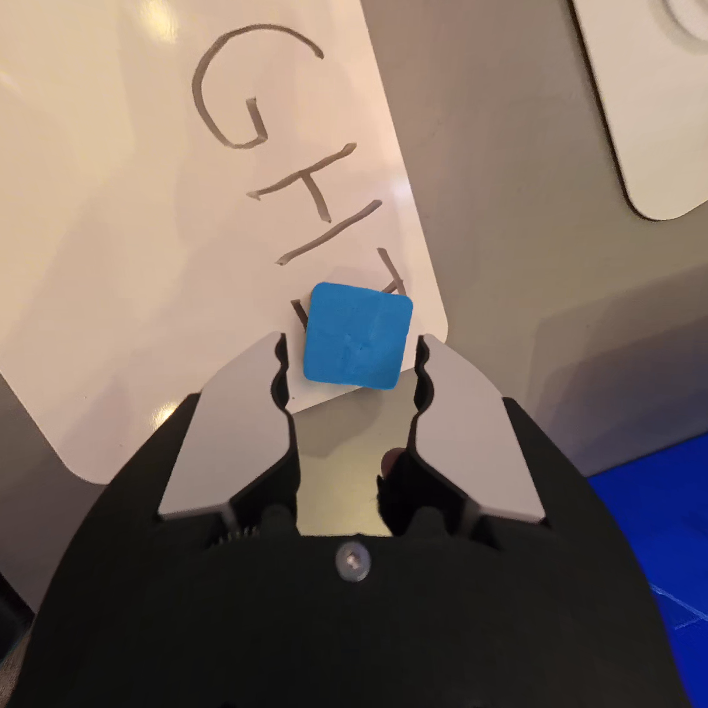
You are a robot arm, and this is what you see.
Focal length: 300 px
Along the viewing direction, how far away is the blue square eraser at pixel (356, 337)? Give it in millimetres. 138 millimetres
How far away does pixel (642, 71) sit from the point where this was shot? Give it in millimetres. 158 millimetres
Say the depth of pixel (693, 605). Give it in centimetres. 13 centimetres
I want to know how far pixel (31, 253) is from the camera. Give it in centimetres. 14 centimetres
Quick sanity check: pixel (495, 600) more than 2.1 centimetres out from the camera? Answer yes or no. yes
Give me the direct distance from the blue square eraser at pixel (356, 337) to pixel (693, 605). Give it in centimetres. 18 centimetres
